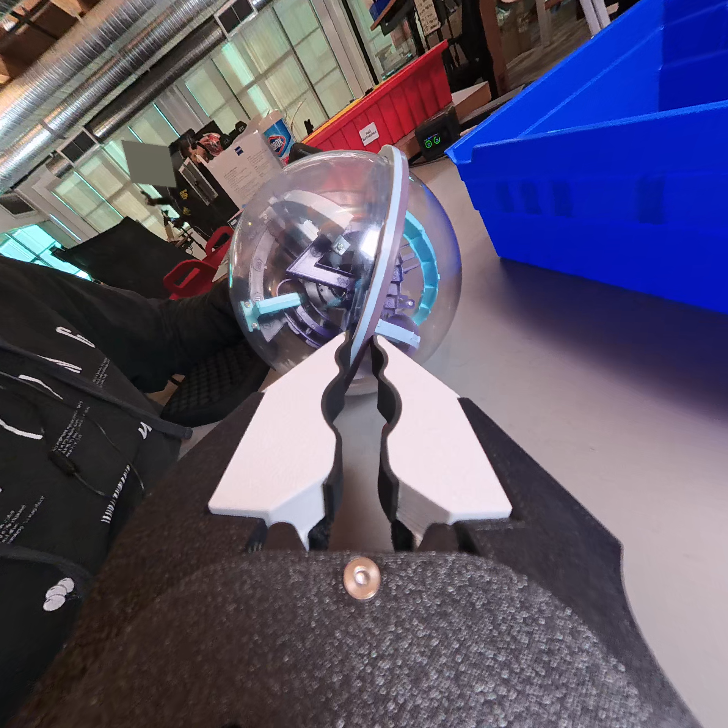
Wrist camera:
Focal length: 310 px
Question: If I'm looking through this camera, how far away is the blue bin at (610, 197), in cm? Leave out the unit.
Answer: 15.6

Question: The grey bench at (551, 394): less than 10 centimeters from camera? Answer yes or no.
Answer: No

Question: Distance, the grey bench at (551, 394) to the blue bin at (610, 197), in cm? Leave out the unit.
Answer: 10.5

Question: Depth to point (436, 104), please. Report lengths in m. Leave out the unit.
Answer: 0.700

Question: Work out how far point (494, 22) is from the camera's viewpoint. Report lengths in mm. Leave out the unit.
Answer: 2903

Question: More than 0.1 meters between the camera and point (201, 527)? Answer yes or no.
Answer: No

